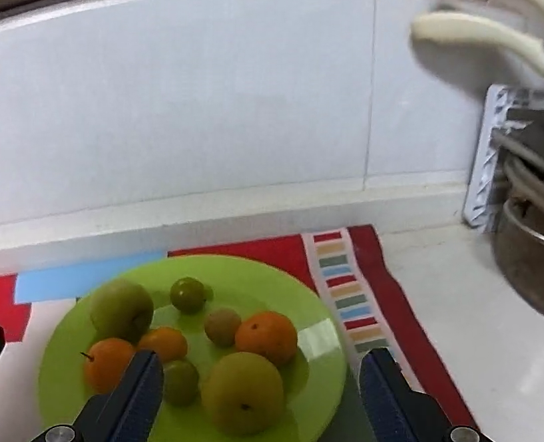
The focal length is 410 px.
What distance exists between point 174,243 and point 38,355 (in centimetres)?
16.3

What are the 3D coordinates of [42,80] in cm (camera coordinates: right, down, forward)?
(-19.1, -12.1, 29.2)

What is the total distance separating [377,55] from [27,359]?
1.314 ft

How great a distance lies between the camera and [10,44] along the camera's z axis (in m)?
0.268

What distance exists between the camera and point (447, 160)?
16.38 inches

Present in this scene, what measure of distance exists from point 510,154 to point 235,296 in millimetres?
287

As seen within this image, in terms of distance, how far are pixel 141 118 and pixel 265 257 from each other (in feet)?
0.542

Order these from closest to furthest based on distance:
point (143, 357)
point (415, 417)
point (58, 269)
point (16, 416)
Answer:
point (415, 417) → point (143, 357) → point (16, 416) → point (58, 269)

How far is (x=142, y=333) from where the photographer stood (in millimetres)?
287

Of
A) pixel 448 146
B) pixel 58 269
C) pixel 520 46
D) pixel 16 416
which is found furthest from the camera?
pixel 448 146

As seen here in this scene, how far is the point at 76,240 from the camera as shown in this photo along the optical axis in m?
0.358

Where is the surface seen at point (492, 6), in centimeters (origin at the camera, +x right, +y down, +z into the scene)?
(23.1, -22.8, 34.3)

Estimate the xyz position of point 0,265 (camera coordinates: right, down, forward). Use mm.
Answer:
(-274, 41, 348)

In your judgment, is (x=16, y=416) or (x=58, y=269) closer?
(x=16, y=416)

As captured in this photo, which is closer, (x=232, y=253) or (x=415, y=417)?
(x=415, y=417)

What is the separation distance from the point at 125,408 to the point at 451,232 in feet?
1.366

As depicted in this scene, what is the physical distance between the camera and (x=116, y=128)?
33.1 centimetres

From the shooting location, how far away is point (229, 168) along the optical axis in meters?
0.373

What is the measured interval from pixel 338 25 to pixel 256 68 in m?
0.081

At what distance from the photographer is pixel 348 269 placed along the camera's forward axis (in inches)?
14.46

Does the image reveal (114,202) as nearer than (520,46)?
No

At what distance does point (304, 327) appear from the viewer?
11.55 inches

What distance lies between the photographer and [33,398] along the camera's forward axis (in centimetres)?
24.8
